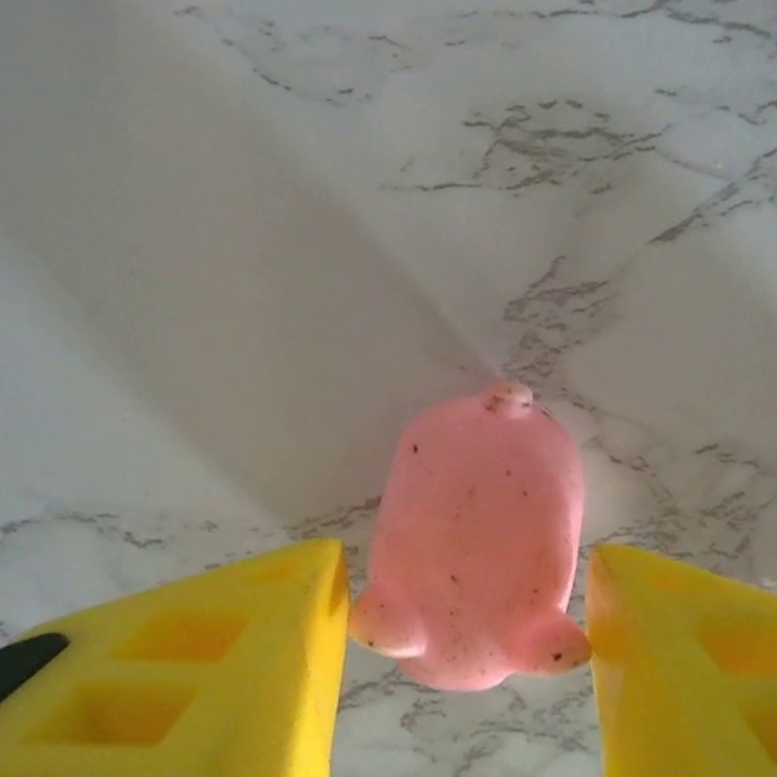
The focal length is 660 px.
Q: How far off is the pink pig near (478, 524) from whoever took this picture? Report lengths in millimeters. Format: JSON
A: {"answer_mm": 88}
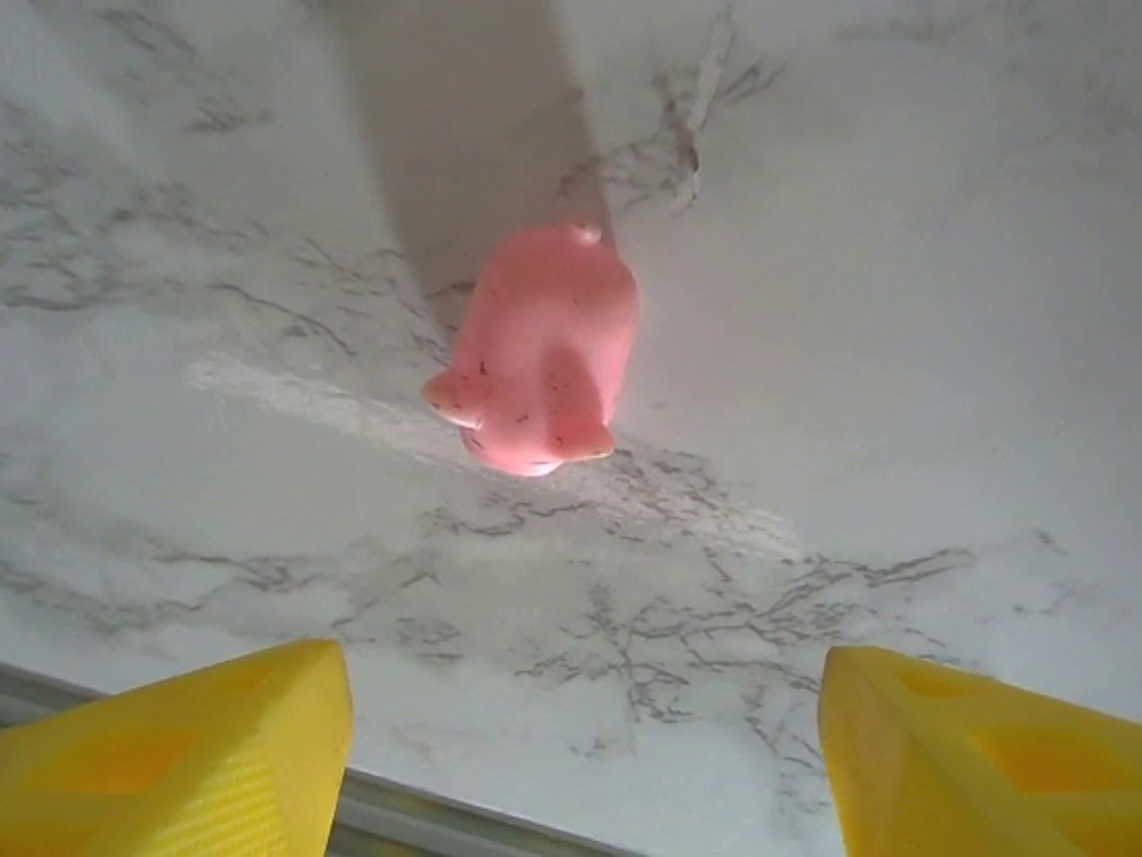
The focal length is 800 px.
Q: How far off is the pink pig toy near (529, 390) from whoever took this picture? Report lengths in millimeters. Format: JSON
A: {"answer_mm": 132}
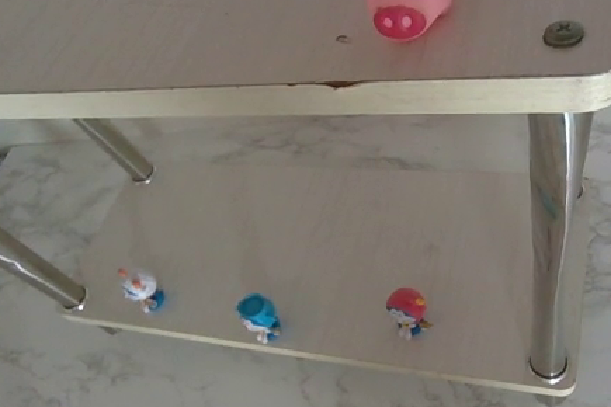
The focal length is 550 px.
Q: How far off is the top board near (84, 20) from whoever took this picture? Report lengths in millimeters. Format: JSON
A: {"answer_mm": 259}
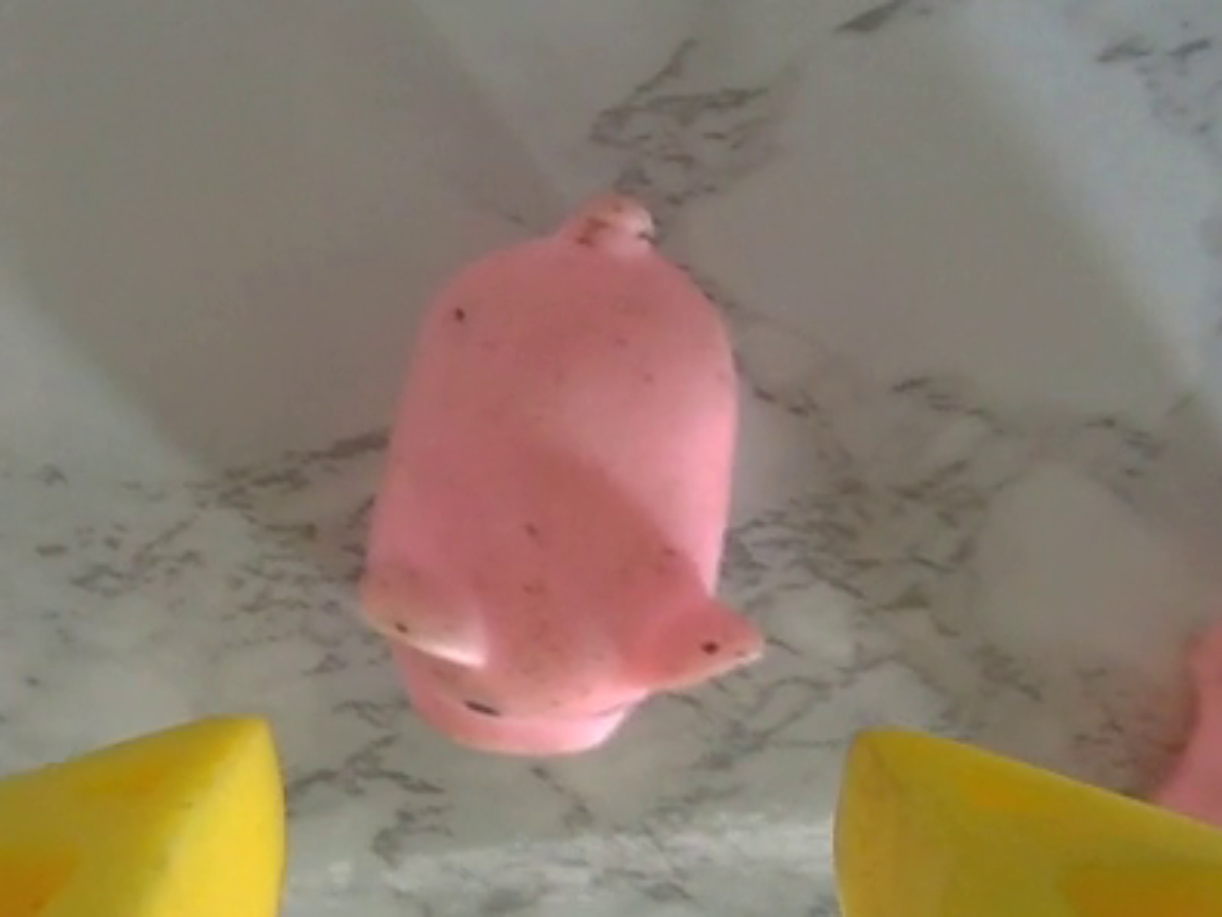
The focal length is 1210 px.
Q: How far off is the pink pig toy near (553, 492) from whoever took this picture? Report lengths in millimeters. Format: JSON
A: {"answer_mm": 94}
